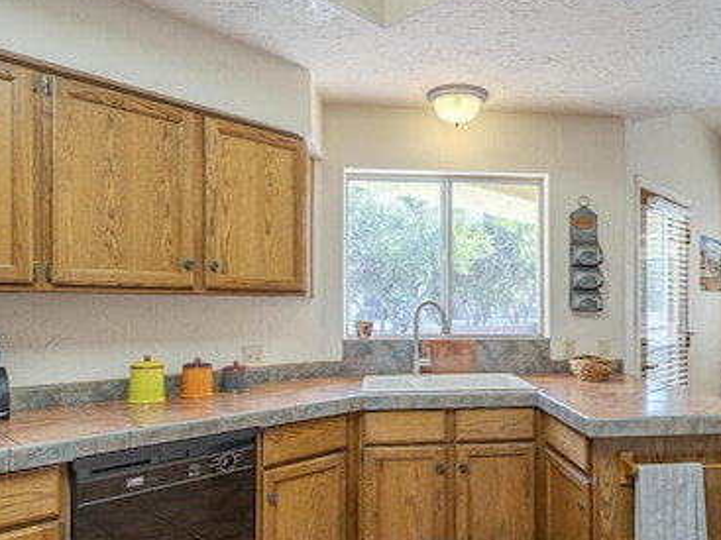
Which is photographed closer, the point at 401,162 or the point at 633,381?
the point at 633,381

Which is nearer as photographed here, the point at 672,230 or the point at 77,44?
the point at 77,44

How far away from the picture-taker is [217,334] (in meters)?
2.84

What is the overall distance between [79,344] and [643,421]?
2.19 m

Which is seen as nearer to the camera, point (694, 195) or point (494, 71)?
point (494, 71)

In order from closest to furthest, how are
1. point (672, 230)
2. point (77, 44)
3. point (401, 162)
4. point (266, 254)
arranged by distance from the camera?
point (77, 44)
point (266, 254)
point (401, 162)
point (672, 230)

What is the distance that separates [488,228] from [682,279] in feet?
5.96

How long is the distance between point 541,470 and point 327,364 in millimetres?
1274

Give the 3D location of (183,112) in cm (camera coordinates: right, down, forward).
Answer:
(-68, -62, 248)

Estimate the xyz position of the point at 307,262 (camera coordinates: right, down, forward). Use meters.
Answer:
(-0.25, -0.03, 2.96)

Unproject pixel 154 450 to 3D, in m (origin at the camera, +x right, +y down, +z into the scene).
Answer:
(-0.65, 0.59, 1.92)

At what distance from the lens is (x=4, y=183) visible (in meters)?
2.05

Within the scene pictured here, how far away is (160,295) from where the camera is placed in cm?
256

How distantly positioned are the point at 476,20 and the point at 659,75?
1062 mm

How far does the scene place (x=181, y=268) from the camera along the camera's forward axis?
242 centimetres

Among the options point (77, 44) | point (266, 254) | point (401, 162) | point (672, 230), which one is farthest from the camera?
point (672, 230)

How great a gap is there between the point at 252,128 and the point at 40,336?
1.19 m

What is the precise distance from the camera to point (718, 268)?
4483mm

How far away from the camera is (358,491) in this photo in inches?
97.2

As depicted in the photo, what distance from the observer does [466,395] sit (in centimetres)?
244

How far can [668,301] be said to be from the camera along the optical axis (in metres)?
3.74

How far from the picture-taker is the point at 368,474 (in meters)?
2.46

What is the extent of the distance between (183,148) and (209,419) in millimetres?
1101
